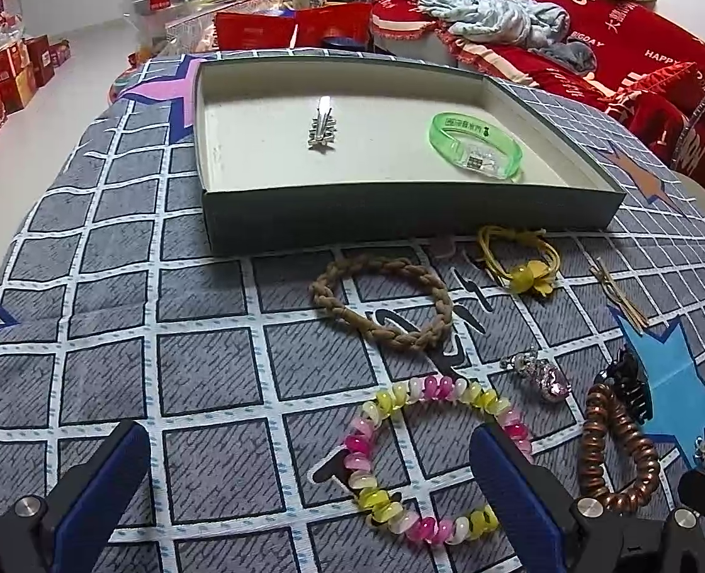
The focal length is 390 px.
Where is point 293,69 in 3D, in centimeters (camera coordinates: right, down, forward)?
(-4.7, -19.2, 30.2)

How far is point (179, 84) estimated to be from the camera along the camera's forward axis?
321mm

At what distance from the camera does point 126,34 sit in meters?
2.615

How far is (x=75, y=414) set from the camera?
111mm

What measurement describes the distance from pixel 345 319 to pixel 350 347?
12 millimetres

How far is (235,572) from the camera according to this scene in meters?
0.091

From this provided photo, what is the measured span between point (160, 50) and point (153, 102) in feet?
1.942

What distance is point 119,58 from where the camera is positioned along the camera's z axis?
6.814 ft

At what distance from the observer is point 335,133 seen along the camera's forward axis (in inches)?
10.50

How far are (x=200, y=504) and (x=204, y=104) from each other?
0.296m

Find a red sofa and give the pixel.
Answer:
[638, 51]

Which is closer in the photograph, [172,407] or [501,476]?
[501,476]

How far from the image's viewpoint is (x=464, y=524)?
0.351 feet

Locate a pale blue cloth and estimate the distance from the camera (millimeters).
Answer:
(493,14), 1242 millimeters

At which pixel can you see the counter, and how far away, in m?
(204, 360), 0.138 m

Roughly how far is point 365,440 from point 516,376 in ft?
0.255

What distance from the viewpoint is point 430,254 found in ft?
0.650

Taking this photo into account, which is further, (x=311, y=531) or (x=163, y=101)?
(x=163, y=101)

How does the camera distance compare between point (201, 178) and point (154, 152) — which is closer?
point (201, 178)

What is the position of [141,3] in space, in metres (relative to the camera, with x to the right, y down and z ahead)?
(-0.434, -0.642, 0.593)
